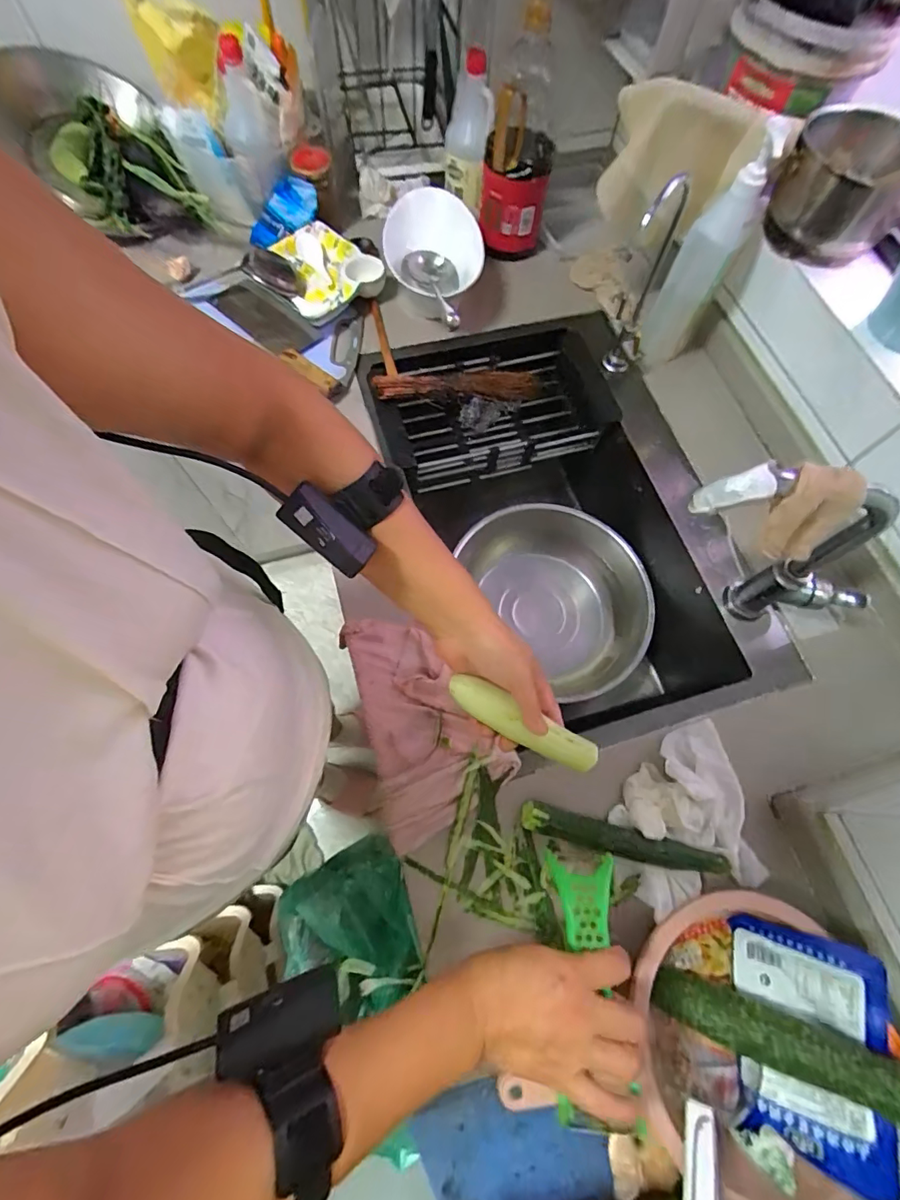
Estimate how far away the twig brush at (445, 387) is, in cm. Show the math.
Opposite edges: (371, 382), (539, 386)
True size across the line of sight: about 27.3 cm
Size in the image = sqrt((539 - 371)^2 + (386 - 382)^2) = 168 px
Focal length: about 480 px
Distance from the camera = focal length * true size / size in the image = 480 * 27.3 / 168 = 78.0 cm
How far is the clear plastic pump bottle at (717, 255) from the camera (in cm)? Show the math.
Opposite edges: (785, 118), (642, 368)
True size across the line of sight: about 40.8 cm
Size in the image = sqrt((785 - 642)^2 + (368 - 118)^2) = 288 px
Distance from the camera = focal length * true size / size in the image = 480 * 40.8 / 288 = 68.0 cm
